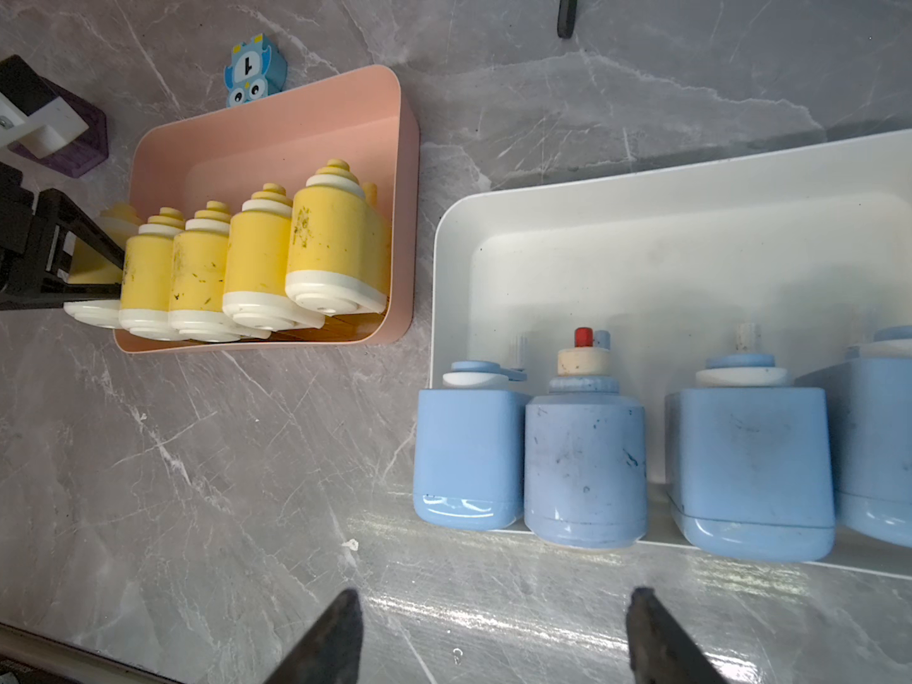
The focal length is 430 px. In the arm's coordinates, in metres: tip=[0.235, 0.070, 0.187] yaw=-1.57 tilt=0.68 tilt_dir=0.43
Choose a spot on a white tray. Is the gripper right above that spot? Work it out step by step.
White tray: at (805, 240)
Spot straight below the gripper: (564, 531)
Offset right in the image ~ 0.123 m
Offset up in the image ~ 0.138 m
Image right, in the arm's axes = (cos(yaw), sin(yaw)) = (cos(-1.57), sin(-1.57)) = (0.001, -1.000)
Image up, in the arm's axes = (-sin(yaw), cos(yaw)) = (1.000, 0.001)
Move = offset right * image right + offset up * image up = 0.123 * (0.001, -1.000) + 0.138 * (1.000, 0.001) = (0.138, -0.123) m
New position = tip + move = (0.235, 0.070) + (0.138, -0.123) = (0.373, -0.053) m
Length of the move = sqrt(0.138**2 + (-0.123)**2) = 0.185 m
Lined up (within 0.02 m)? 0.185 >= 0.02, so no
